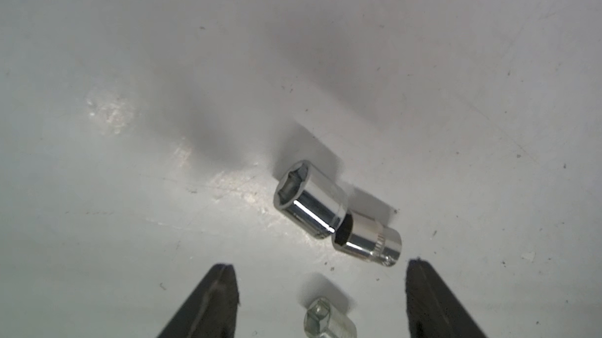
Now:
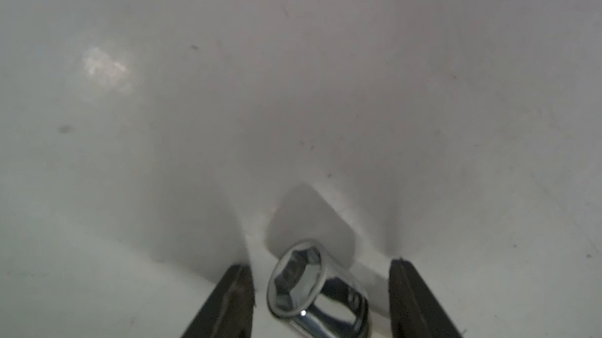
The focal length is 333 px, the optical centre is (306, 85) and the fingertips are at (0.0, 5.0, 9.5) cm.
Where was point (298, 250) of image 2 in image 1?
[293, 171]
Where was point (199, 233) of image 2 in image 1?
[219, 165]
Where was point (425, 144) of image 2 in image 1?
[371, 77]
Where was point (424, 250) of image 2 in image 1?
[388, 163]
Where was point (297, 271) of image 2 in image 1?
[294, 184]
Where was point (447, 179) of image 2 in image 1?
[393, 103]
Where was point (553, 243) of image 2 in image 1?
[487, 147]
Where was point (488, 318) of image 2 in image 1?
[451, 218]
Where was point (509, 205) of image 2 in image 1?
[445, 119]
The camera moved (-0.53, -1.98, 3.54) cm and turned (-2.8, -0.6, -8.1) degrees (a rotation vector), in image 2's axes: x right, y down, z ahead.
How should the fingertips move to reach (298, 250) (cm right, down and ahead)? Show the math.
Match in image 1: (293, 171)
Lens distortion: small
With the camera's turn undone = (293, 171) rotated by (2.8, 0.6, 8.1) degrees = (286, 151)
Disparity in y = 151 - 250 = -99 px
Pixels from centre = 151 - 85 = 66 px
Depth = (focal length * move down - pixels from centre * move ahead) / disparity = (333 * (-1.98) - 66 * 3.54) / (-99) = (-659.34 - 233.64) / (-99) = -892.98 / (-99) = 9.0 cm
Right of the camera ≈ -0.2 cm
Down from the camera ≈ 4.2 cm
From the fingertips = (right, down, depth) - fingertips = (-0.2, 4.2, 9.0) - (0.0, 5.0, 9.5) = (-0.2, -0.8, -0.5) cm
Between the fingers? yes
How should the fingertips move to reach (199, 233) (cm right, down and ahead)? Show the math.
Match in image 1: (219, 165)
Lens distortion: small
With the camera's turn undone = (219, 165) rotated by (2.8, 0.6, 8.1) degrees = (214, 135)
Disparity in y = 135 - 233 = -98 px
Pixels from centre = 135 - 85 = 50 px
Depth = (focal length * move down - pixels from centre * move ahead) / disparity = (333 * (-1.98) - 50 * 3.54) / (-98) = (-659.34 - 177) / (-98) = -836.34 / (-98) = 8.5 cm
Right of the camera ≈ -2.7 cm
Down from the camera ≈ 3.6 cm
From the fingertips = (right, down, depth) - fingertips = (-2.7, 3.6, 8.5) - (0.0, 5.0, 9.5) = (-2.7, -1.4, -1.0) cm
Between the fingers? maybe
